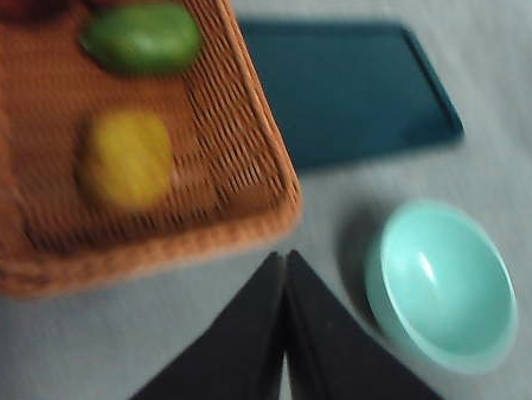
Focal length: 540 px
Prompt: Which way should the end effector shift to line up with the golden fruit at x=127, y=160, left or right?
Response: Left.

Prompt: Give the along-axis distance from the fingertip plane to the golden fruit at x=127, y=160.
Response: 193 mm.

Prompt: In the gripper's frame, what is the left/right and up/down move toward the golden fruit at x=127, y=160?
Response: Left: 96 mm; down: 55 mm.

